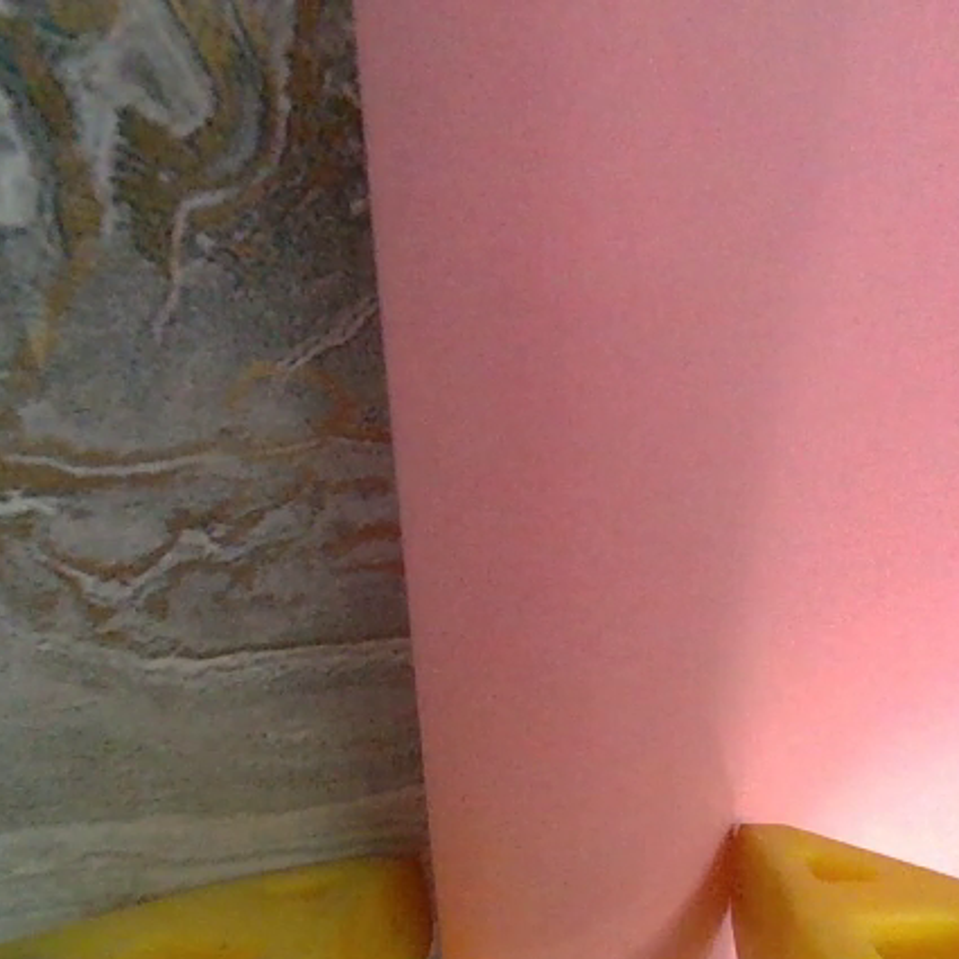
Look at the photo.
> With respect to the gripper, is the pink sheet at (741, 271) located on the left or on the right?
right
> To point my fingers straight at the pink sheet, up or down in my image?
up
